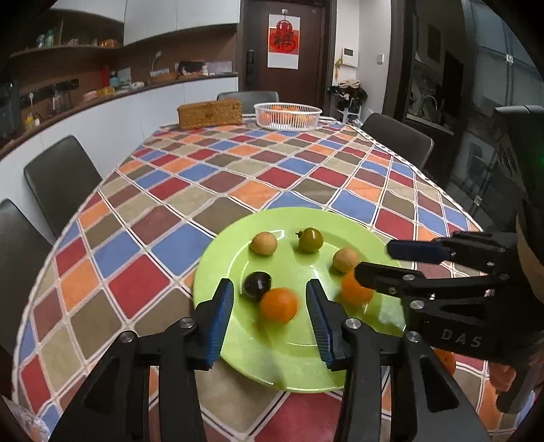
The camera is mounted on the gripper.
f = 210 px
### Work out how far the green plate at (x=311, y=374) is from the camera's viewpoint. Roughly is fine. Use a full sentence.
The distance between the lens and the green plate at (x=311, y=374) is 13 centimeters.

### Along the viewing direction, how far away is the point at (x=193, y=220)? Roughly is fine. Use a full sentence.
The z-distance from the camera to the point at (x=193, y=220) is 29 centimeters.

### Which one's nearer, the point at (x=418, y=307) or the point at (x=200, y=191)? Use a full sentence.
Of the point at (x=418, y=307) and the point at (x=200, y=191), the lower depth value goes to the point at (x=418, y=307).

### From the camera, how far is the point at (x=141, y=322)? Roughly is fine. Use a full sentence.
Relative to the camera, the point at (x=141, y=322) sits at a depth of 17 centimeters.

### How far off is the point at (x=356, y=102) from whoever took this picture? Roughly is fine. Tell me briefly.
The point at (x=356, y=102) is at a depth of 163 centimeters.

